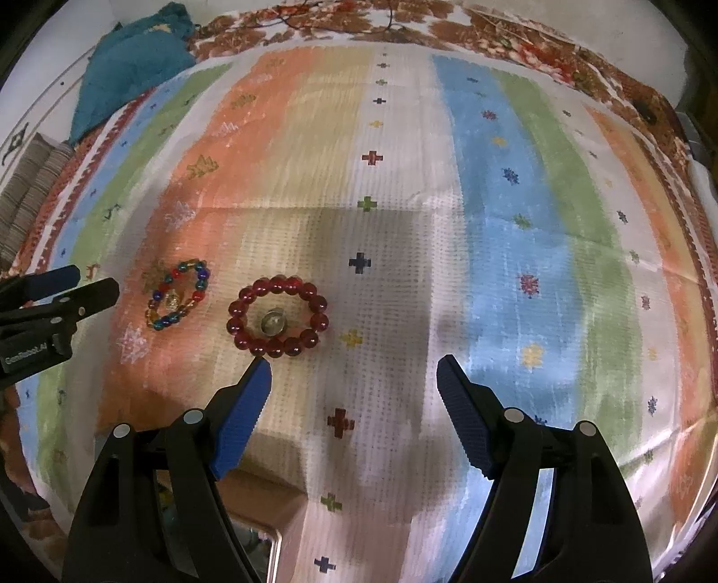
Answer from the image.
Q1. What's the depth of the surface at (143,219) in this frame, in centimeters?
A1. 23.1

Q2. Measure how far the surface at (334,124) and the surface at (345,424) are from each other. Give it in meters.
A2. 0.288

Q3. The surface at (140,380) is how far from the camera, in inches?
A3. 6.7

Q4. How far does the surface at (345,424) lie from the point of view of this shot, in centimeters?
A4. 16.2

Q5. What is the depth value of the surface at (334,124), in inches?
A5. 10.4

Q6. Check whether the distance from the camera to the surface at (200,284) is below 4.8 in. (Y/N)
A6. N

